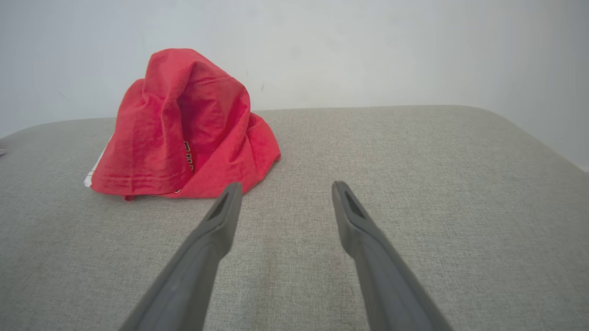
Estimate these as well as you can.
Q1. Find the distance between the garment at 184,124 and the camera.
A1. Approx. 21.7 centimetres.

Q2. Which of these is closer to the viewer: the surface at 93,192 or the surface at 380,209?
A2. The surface at 380,209.

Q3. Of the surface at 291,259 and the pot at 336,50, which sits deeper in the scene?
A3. Not visible.

